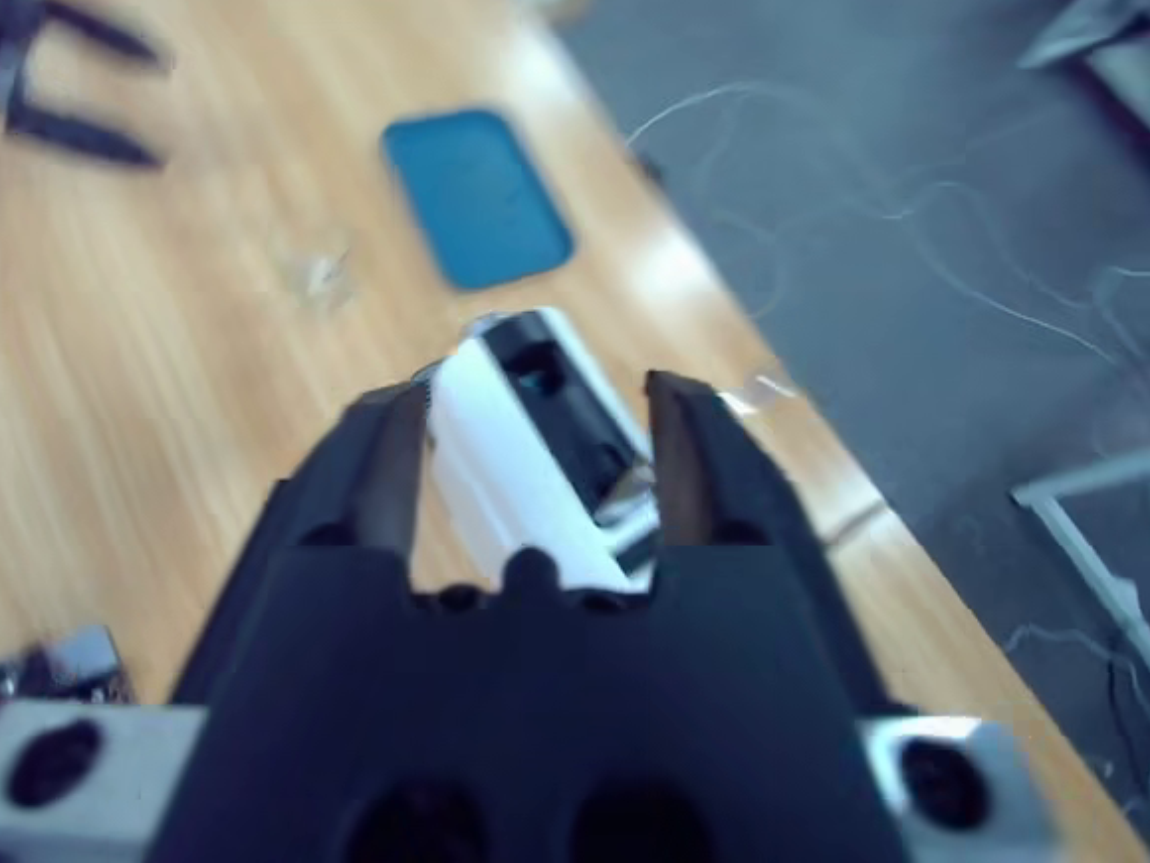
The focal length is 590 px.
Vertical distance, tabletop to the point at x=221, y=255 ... 0.000m
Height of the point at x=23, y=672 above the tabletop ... 0.025m
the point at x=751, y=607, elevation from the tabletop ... 0.485m
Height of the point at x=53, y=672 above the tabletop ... 0.017m
